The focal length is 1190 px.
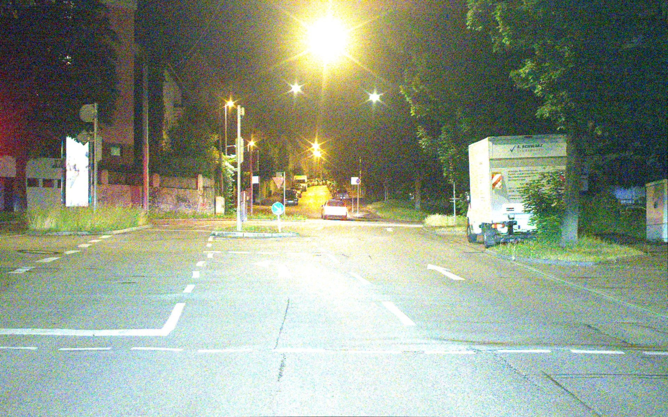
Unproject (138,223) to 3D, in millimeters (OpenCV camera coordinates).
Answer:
(-6839, 684, 42208)

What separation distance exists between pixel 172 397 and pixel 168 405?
333 millimetres

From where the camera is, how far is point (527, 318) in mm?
14921

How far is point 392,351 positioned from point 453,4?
3194 centimetres

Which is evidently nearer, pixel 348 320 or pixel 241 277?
pixel 348 320

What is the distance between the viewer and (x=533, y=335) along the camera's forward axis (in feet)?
43.3

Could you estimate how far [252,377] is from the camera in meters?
9.89

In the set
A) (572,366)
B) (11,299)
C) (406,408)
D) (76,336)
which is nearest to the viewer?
(406,408)

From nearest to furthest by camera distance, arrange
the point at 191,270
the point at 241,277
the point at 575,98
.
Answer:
the point at 241,277 → the point at 191,270 → the point at 575,98

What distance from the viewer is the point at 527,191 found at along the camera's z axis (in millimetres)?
31508

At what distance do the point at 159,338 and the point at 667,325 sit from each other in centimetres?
616

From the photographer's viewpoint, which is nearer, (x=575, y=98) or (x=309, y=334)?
(x=309, y=334)

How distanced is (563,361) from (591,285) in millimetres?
9288

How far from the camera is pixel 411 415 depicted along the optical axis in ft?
27.2

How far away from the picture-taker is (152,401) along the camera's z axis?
8.81m

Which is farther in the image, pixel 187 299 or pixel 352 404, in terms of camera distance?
pixel 187 299

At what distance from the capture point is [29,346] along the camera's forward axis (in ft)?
38.5

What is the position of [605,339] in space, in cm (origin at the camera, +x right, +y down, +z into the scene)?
(298, 146, 1295)

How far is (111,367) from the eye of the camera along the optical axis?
10.4m

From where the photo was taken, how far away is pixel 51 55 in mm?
48641

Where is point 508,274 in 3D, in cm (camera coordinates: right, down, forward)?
(346, 136, 2338)

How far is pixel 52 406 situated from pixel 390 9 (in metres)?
37.7

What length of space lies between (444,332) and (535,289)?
670cm
